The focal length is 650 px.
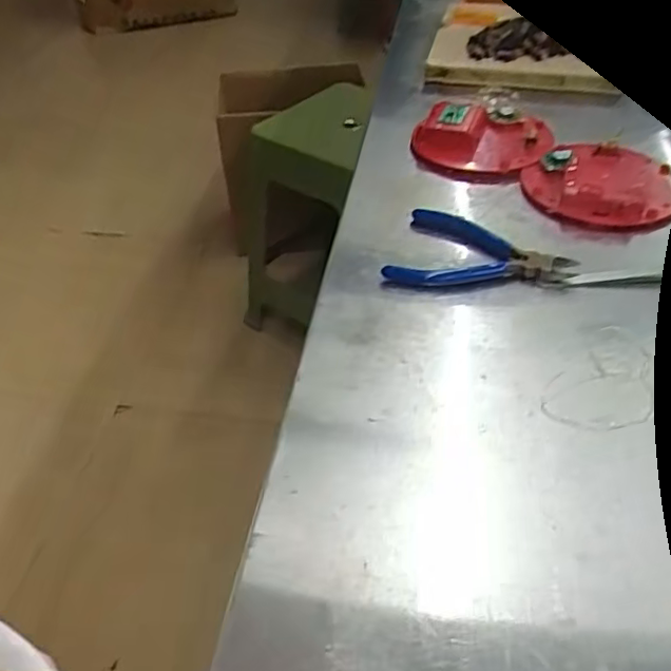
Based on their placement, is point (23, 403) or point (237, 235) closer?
point (23, 403)

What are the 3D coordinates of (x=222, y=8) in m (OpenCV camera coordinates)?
(-0.389, -1.119, 2.221)

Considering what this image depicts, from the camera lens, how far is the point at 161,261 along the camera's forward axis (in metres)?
1.657

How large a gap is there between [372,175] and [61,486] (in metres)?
0.875

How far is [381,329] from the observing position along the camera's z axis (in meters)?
0.404

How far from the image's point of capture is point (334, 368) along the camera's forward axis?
1.257ft

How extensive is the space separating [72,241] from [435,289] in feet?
4.702

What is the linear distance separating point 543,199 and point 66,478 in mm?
981

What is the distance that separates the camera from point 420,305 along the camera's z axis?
42.1 centimetres

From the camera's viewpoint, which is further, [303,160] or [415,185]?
[303,160]

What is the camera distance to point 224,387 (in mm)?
1337

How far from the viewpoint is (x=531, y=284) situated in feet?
1.412

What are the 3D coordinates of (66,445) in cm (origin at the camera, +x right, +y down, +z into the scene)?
(-49.4, 20.3, 119.2)

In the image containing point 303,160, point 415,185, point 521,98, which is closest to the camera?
point 415,185

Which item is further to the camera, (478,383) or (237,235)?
(237,235)

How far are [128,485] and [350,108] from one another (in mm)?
767

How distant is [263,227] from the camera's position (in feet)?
4.203

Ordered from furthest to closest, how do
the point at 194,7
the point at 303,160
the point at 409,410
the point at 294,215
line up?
the point at 194,7, the point at 294,215, the point at 303,160, the point at 409,410

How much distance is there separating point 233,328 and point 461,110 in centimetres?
97.1

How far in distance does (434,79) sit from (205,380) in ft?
2.929

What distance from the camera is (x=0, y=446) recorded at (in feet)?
3.833

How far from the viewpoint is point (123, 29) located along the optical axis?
2.308 metres

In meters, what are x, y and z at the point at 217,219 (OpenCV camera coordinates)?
(-0.283, -0.278, 1.559)
